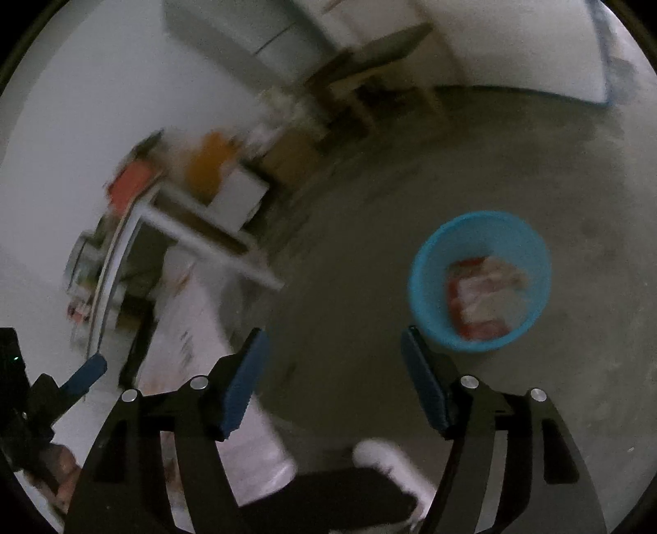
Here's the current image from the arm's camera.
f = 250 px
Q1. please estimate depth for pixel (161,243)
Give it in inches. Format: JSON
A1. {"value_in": 59.7}

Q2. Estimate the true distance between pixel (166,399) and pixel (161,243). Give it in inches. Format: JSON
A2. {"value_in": 75.0}

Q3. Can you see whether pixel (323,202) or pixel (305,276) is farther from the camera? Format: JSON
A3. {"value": "pixel (323,202)"}

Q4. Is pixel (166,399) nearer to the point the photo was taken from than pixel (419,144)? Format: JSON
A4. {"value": true}

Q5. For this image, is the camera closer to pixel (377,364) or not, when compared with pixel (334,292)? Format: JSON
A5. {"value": true}

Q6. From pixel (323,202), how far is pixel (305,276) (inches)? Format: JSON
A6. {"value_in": 15.1}

